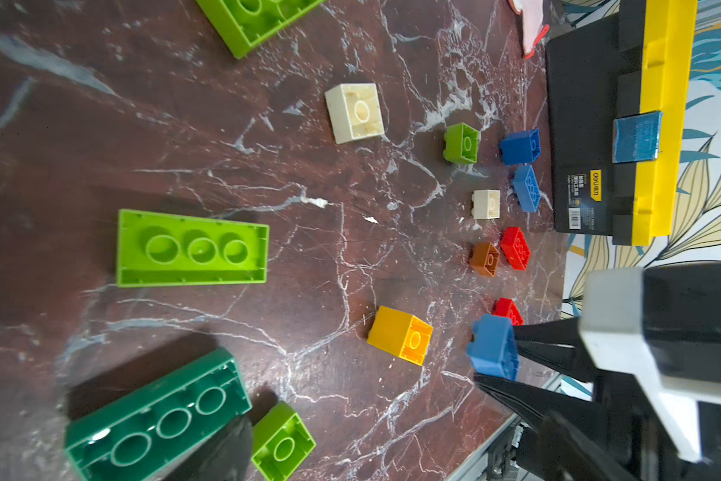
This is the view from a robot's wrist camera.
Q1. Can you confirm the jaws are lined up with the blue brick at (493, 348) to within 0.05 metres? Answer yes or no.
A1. no

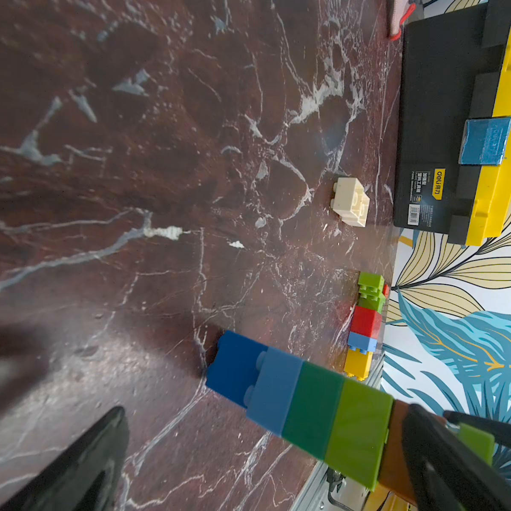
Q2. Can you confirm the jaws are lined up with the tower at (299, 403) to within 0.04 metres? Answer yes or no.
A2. yes

